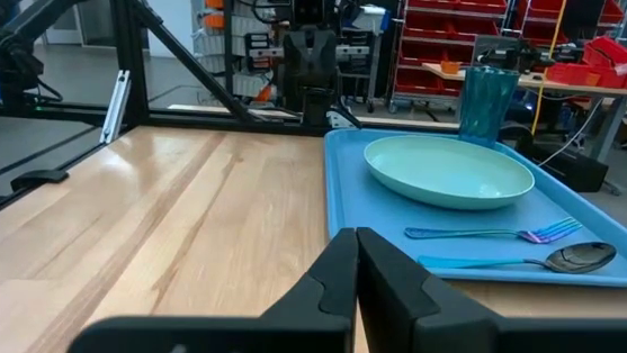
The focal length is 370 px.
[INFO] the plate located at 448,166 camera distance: 0.61 meters
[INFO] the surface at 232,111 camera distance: 0.71 meters
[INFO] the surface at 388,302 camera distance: 0.07 meters
